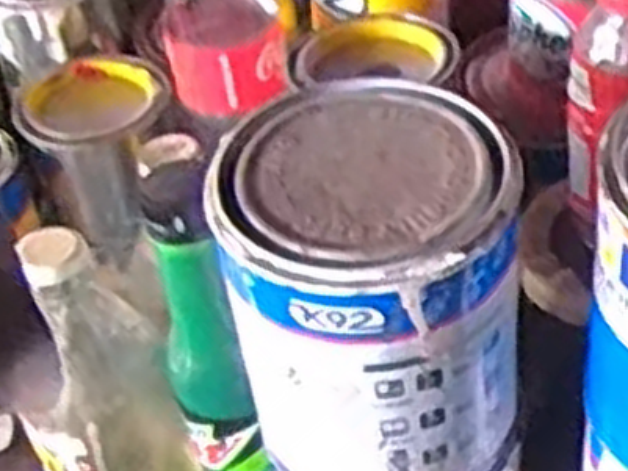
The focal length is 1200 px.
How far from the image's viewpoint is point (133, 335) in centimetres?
53.3

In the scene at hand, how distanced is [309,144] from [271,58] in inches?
6.32

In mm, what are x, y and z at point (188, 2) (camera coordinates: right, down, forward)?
(-58, -112, 601)

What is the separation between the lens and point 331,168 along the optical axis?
0.408 meters

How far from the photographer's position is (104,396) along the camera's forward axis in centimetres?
52.4

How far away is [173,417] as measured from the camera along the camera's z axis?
1.848ft

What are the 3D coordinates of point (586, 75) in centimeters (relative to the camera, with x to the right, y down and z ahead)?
(11.3, -6.6, 48.8)

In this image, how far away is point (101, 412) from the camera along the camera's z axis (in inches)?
20.61

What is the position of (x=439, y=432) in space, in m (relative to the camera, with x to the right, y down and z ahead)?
(0.045, 0.071, 0.427)

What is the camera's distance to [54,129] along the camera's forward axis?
619mm

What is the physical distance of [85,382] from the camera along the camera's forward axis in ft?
1.708

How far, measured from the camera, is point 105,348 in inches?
20.76

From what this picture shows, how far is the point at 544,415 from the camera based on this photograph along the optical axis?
0.565 metres

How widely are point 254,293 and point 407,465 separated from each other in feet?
0.303

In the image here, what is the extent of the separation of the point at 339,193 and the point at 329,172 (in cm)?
1.1
